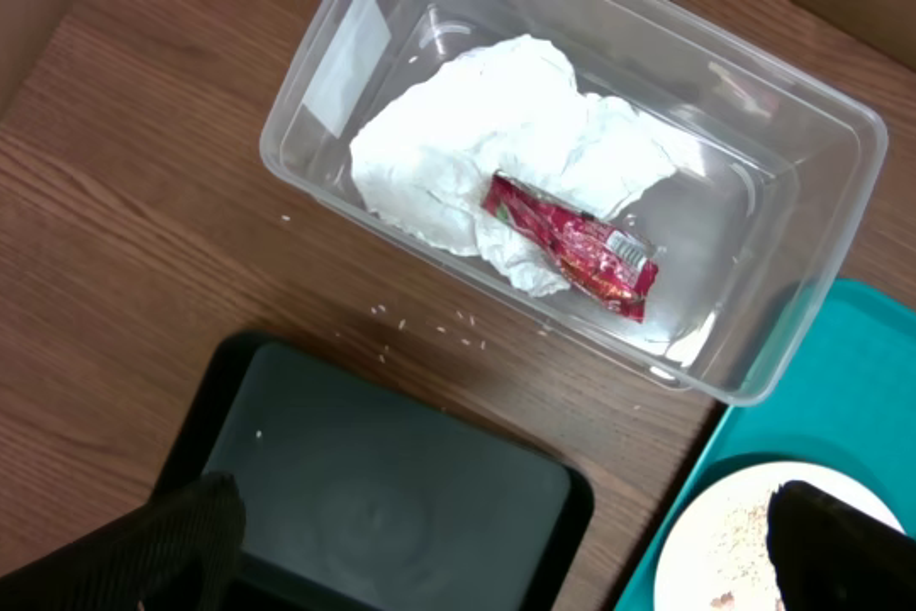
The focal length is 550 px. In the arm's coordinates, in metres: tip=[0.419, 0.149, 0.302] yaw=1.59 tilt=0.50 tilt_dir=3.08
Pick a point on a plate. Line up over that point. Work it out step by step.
Plate: at (686, 576)
Where the gripper would land: (489, 372)
Gap right in the image ~ 0.141 m
Gap up in the image ~ -0.143 m
Image right, in the arm's axes = (cos(yaw), sin(yaw)) = (cos(1.59), sin(1.59)) = (-0.019, 1.000)
Image up, in the arm's axes = (-sin(yaw), cos(yaw)) = (-1.000, -0.019)
Move = gap right * image right + gap up * image up = 0.141 * (-0.019, 1.000) + (-0.143) * (-1.000, -0.019) = (0.140, 0.144) m
New position = tip + move = (0.419, 0.149) + (0.140, 0.144) = (0.559, 0.293) m
Distance to move = sqrt(0.140**2 + 0.144**2) = 0.201 m
Lined up already (within 0.02 m)? 0.201 >= 0.02, so no
